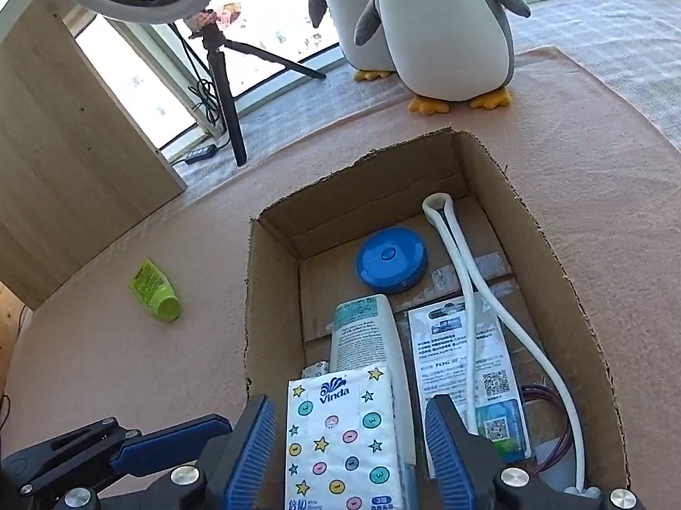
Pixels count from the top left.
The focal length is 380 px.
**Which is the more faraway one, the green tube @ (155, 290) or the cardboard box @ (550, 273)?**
green tube

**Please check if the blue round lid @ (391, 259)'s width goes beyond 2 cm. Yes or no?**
yes

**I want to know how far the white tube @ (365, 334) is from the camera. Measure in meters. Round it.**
0.22

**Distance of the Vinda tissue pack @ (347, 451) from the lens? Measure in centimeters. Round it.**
16

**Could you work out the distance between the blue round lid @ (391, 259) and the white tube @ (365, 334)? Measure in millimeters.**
59

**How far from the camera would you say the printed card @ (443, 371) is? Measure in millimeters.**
207

